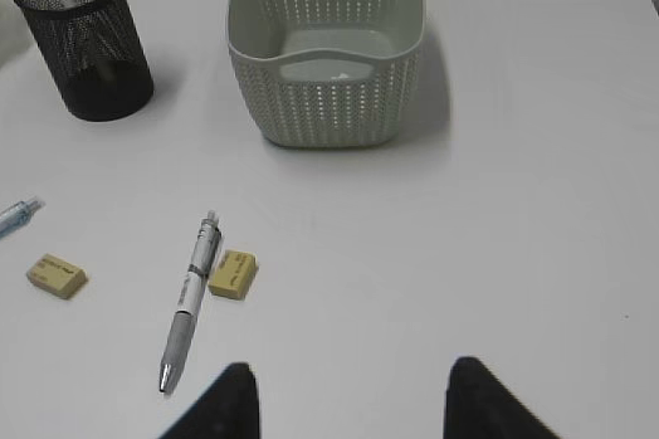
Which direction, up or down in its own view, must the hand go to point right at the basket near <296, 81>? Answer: Up
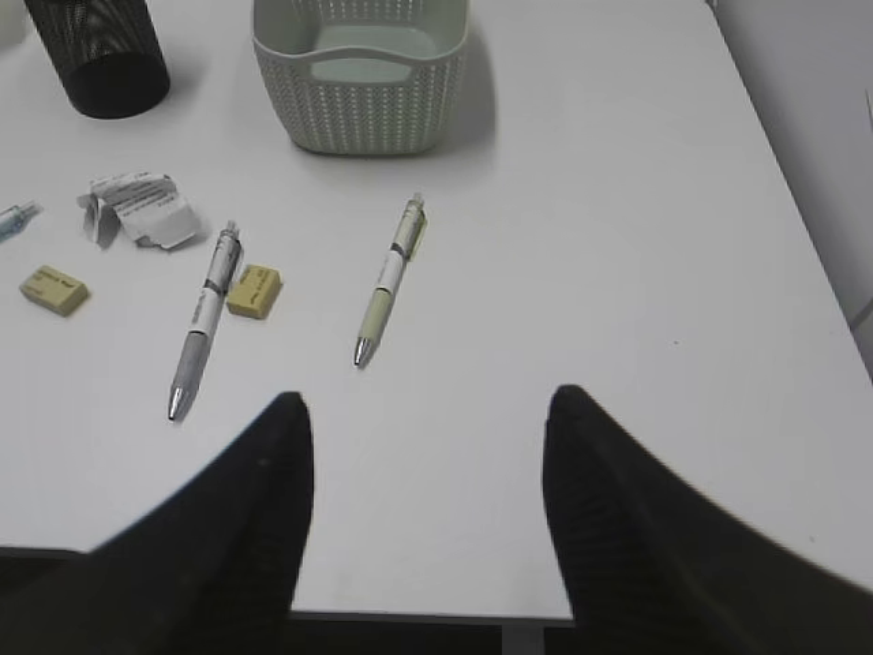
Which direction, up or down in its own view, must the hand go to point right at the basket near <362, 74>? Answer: Up
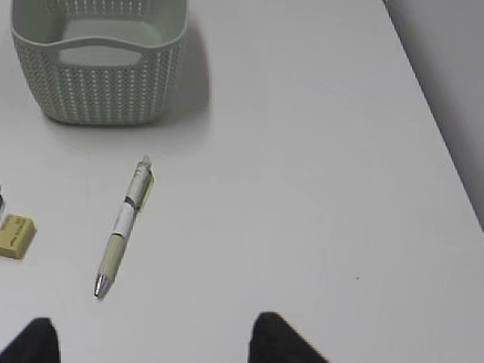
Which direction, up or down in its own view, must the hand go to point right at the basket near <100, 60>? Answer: Up
